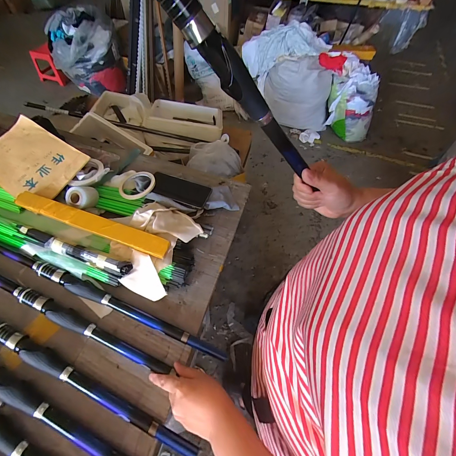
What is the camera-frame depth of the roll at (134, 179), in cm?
63.5
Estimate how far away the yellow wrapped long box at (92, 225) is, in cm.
53.8
